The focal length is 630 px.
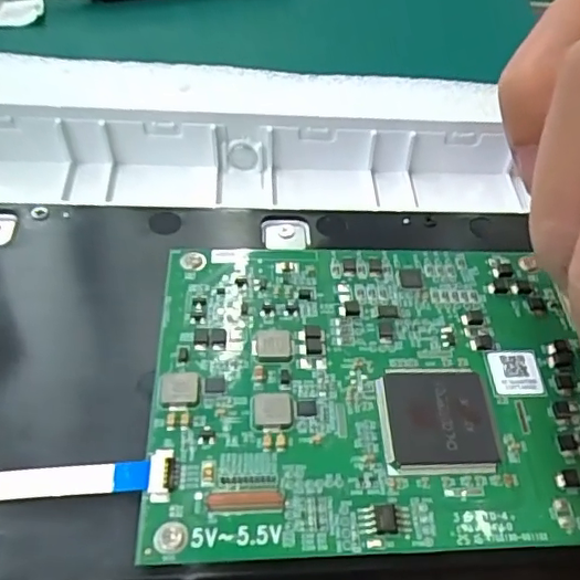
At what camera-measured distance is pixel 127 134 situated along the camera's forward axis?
17.2cm

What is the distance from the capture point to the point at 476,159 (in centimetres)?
17.9

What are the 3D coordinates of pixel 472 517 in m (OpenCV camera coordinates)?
(0.032, 0.040, 0.106)

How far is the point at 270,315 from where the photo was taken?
134mm

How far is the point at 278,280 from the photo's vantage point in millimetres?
140

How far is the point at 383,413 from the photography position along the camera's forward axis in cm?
11.9

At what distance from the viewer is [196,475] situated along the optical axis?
11.0cm

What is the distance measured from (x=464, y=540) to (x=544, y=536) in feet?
0.047

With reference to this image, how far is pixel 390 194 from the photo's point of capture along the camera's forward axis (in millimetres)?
185

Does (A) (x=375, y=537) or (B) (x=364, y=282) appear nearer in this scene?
(A) (x=375, y=537)

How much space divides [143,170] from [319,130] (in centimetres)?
5.0

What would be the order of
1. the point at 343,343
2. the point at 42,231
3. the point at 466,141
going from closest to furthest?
the point at 343,343 → the point at 42,231 → the point at 466,141

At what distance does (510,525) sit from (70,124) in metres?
0.142

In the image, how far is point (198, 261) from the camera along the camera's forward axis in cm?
14.3

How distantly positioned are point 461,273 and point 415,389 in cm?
3.5

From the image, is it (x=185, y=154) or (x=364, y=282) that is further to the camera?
(x=185, y=154)

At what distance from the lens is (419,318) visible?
0.440 ft

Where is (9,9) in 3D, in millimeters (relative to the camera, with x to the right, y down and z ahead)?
(-105, -106, 250)

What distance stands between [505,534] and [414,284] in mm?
57

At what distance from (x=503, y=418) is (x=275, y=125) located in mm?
97

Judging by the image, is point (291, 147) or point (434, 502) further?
point (291, 147)

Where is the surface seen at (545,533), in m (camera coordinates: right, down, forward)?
(0.045, 0.042, 0.105)

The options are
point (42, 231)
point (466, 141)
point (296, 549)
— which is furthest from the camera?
point (466, 141)
